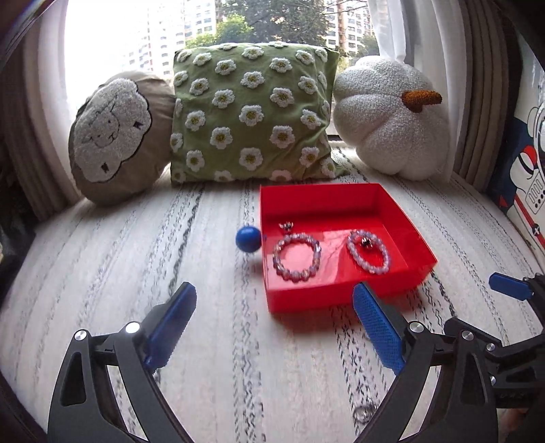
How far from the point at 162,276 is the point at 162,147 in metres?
0.310

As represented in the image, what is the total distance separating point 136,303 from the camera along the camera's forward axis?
0.734 feet

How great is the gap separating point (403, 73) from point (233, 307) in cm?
59.4

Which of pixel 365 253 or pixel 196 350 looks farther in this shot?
pixel 365 253

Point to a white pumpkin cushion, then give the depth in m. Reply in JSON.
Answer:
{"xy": [388, 116], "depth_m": 0.360}

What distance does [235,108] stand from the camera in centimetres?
36.4

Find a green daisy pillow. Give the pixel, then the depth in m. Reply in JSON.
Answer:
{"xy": [252, 116], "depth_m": 0.363}

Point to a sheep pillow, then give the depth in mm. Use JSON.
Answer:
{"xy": [112, 136], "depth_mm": 337}

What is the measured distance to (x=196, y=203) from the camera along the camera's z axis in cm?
39.0

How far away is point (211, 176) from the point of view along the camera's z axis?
0.417 m

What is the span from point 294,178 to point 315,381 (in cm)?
35.9

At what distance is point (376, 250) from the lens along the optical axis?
274 mm

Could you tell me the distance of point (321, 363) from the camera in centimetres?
17.0

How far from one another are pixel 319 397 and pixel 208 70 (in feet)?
1.896

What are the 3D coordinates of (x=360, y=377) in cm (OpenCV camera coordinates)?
(8.7, 14.8, 15.2)

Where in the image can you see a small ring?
(287, 226)

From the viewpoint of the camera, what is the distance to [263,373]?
0.166 metres

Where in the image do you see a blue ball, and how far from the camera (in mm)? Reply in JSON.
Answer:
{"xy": [249, 239], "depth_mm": 249}

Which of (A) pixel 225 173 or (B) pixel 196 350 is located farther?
(A) pixel 225 173

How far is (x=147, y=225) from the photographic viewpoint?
1.142 feet

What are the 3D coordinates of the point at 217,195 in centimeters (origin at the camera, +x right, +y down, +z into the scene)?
(-10.9, -6.3, 41.0)

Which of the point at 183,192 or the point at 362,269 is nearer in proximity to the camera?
the point at 362,269
